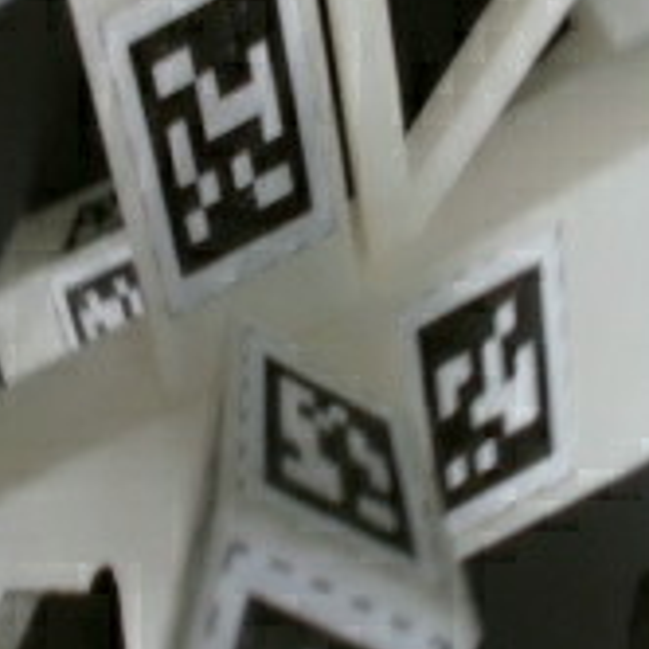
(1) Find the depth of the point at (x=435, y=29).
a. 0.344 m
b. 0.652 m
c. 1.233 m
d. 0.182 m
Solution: d
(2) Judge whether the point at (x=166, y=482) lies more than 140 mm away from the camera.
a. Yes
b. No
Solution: b
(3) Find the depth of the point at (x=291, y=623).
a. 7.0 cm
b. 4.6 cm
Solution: a
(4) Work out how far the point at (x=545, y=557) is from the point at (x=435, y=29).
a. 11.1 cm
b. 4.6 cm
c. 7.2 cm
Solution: a
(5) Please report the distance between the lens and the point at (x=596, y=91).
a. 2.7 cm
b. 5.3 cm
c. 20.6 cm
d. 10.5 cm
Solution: d
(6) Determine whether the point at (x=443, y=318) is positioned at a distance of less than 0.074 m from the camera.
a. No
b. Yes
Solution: a
